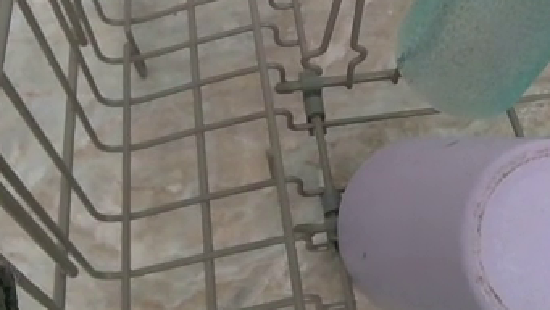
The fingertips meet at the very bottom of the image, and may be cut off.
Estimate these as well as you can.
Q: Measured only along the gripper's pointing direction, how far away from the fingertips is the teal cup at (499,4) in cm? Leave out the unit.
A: 18.9
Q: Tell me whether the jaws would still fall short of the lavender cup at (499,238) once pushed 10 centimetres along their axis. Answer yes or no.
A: No
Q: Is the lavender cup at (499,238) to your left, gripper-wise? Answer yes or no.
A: No
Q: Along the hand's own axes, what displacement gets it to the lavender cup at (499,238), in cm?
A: right: 5.2, then down: 4.9, then forward: 6.8
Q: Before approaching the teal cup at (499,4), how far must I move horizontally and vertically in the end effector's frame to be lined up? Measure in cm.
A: right: 7.9, then down: 2.4
